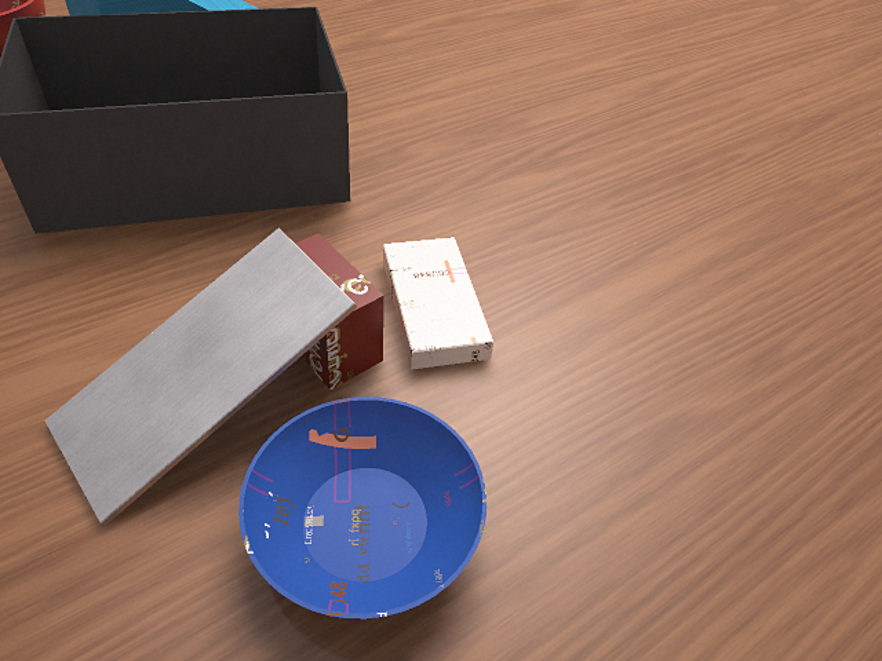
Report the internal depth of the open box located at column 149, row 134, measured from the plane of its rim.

Around 8.0 cm

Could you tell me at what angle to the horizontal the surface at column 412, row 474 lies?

Around 39°

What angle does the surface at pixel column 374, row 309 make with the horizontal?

Around 89°

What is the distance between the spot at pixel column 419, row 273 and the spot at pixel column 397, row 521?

Around 15.6 cm

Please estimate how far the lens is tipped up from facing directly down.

Around 43°

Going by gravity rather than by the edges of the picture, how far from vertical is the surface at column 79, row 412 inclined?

Around 67°

